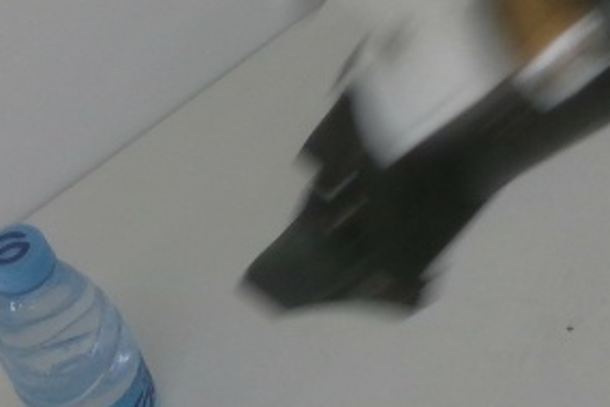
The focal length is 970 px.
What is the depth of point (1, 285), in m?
0.436
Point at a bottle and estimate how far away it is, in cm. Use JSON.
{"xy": [71, 352], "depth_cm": 47.1}
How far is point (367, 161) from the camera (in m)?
0.315
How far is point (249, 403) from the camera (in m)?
0.567
